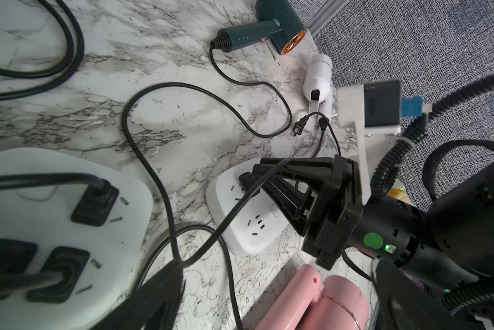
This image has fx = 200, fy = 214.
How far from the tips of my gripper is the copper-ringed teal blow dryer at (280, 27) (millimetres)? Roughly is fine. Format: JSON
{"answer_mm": 442}

